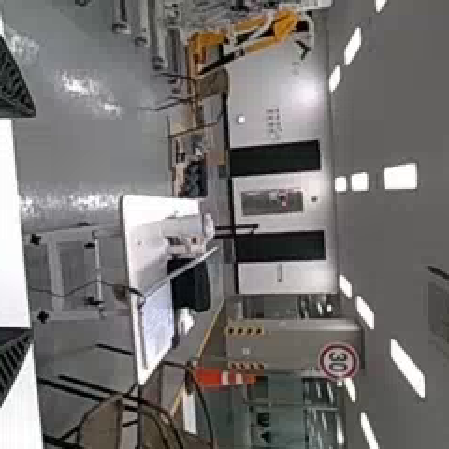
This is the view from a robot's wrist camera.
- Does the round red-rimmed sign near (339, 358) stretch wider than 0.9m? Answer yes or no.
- No.
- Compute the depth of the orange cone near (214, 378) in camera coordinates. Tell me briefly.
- Maybe 4.78m.
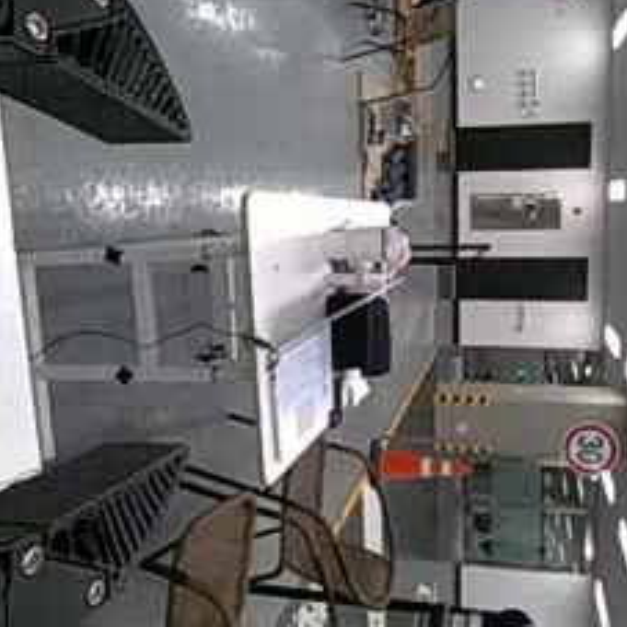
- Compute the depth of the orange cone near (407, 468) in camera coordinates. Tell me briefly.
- Maybe 4.88m.
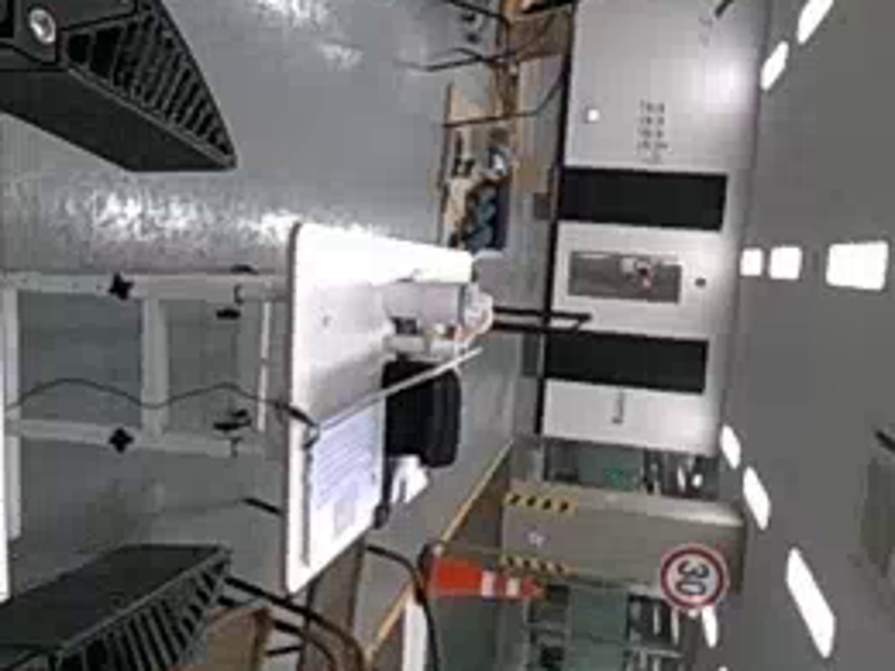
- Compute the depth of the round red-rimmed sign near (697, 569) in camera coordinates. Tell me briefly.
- Maybe 5.10m.
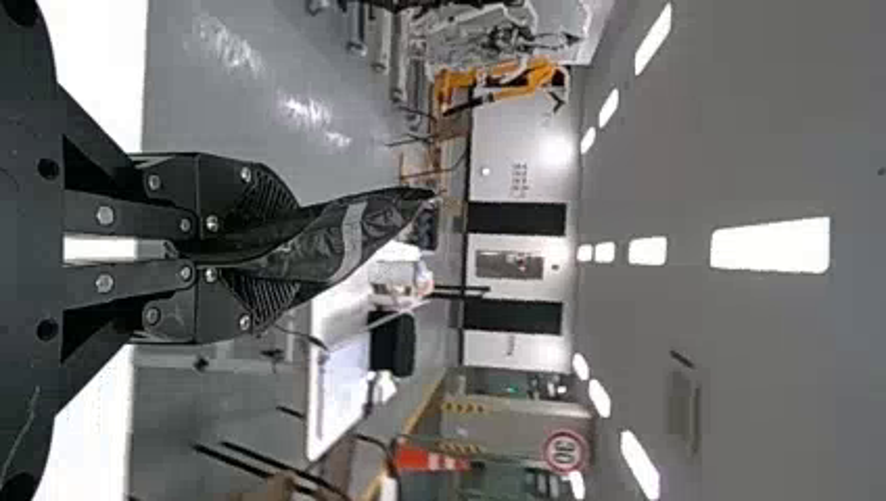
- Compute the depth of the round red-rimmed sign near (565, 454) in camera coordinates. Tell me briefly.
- Maybe 4.84m.
